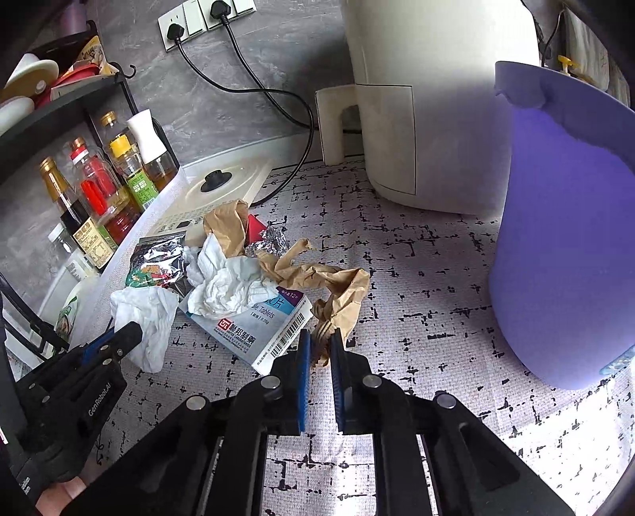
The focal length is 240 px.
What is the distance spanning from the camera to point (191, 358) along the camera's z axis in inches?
7.11

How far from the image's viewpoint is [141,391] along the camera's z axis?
0.162 m

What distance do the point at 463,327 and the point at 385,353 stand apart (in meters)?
0.062

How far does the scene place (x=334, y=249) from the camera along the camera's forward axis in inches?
9.14

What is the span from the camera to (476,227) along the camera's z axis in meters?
0.212

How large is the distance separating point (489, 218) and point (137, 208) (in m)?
0.531

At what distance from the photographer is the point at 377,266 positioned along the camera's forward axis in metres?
0.206

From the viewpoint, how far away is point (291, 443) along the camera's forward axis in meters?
0.124

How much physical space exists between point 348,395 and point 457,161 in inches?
8.28

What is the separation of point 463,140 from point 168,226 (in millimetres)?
370

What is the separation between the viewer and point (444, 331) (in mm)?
153

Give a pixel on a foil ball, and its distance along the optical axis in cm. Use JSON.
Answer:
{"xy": [272, 240], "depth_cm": 20.0}

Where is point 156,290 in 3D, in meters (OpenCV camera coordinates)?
(-0.133, 0.015, 0.170)

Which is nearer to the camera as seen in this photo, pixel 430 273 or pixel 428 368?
pixel 428 368

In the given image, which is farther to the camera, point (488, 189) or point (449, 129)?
point (488, 189)

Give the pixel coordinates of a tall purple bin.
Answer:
[564,238]

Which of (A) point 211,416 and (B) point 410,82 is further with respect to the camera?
(B) point 410,82

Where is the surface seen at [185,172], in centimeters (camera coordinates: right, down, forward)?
(-27.8, -20.9, 42.9)

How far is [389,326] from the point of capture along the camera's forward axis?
0.166 metres
